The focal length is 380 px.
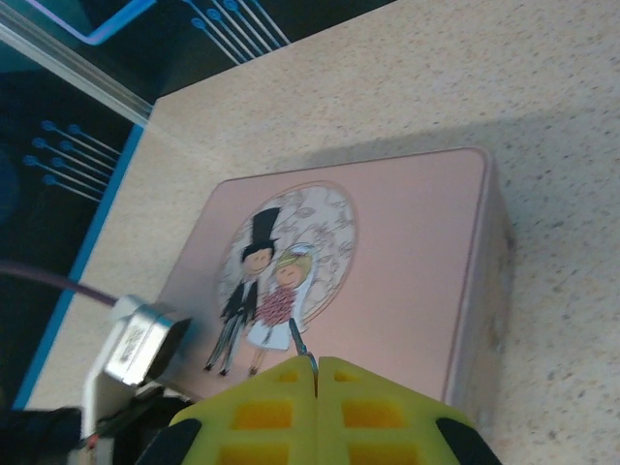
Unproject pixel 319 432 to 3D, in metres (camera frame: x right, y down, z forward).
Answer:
(0.001, 0.031, 0.060)

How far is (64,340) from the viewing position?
61.6 centimetres

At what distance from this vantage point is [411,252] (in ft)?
0.668

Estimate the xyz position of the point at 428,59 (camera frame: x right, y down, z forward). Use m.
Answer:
(0.116, -0.175, 0.372)

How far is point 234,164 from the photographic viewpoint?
509mm

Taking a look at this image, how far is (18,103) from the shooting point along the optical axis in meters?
0.662

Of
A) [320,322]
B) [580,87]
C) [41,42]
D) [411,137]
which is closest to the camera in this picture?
[320,322]

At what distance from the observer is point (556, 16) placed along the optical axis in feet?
1.008

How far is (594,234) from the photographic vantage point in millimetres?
235

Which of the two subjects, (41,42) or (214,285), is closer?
(214,285)

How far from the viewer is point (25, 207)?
67.3 centimetres

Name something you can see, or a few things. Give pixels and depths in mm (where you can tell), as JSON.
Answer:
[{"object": "pink tin", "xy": [417, 252], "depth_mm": 201}, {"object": "key", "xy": [300, 344]}, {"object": "speckled table", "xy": [542, 87], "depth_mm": 291}]

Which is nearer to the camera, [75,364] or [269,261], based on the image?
[269,261]

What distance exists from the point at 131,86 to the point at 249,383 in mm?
837

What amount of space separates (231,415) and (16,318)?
793 millimetres

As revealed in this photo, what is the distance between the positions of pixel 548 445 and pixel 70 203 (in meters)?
0.814

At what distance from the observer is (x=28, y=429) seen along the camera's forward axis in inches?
8.69

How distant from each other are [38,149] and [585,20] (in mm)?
814
